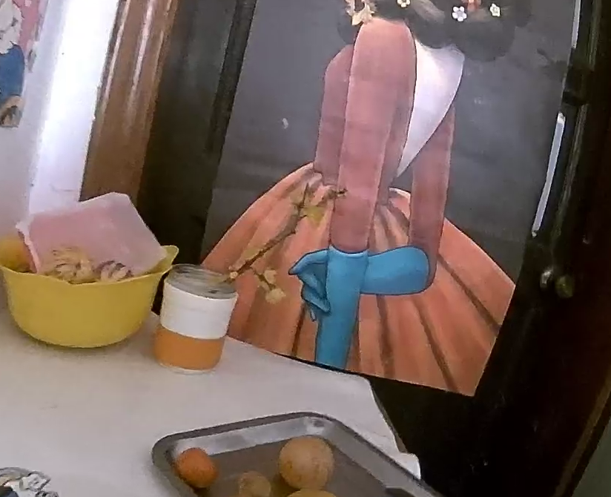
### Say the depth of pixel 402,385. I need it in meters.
Roughly 1.039 meters from the viewpoint.

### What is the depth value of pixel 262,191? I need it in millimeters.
Its depth is about 939 millimeters.

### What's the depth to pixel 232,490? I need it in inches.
15.3 inches from the camera.

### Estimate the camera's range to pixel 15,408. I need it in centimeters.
It's about 41.0 centimeters away.

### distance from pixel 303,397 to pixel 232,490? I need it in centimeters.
About 23.3 centimeters.

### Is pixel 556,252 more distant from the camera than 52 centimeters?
yes

